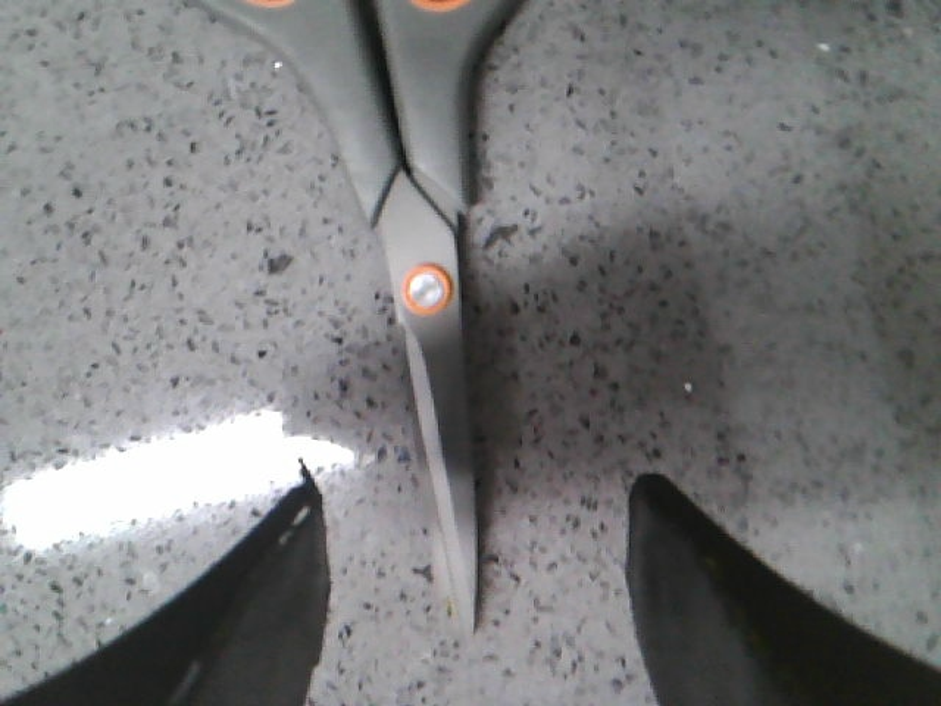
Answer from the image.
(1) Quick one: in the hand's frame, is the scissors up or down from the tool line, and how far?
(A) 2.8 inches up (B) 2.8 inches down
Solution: A
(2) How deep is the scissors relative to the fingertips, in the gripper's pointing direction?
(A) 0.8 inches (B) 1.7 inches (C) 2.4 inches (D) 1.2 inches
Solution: C
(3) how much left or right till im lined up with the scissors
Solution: 0.7 inches left.
